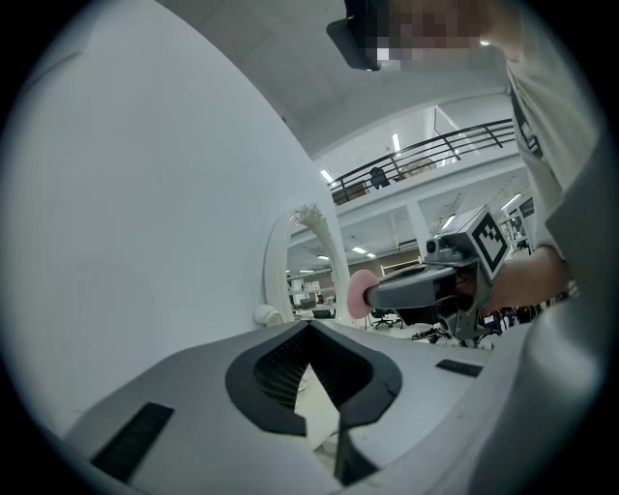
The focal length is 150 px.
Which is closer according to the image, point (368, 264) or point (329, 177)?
point (329, 177)

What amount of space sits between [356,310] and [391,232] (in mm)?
4860

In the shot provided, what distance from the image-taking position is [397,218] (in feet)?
10.498

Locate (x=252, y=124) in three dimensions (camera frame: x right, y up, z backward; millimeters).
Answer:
(-283, 621, -572)

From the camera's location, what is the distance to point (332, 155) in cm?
434.8

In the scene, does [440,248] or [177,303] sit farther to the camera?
[177,303]

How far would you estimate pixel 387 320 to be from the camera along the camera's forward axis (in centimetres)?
365.0

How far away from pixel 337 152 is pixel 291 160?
4.441 metres

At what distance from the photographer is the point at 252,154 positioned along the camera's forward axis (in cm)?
52.7

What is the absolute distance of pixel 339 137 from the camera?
149.89 inches

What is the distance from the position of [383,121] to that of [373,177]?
1906 millimetres

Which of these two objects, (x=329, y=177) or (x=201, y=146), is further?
(x=329, y=177)

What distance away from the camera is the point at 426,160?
255.3 cm

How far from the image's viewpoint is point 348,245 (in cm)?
494.1

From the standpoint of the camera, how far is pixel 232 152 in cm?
43.6

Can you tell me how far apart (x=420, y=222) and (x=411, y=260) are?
3465 mm

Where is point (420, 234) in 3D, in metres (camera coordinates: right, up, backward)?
(1.988, 0.255, -2.266)
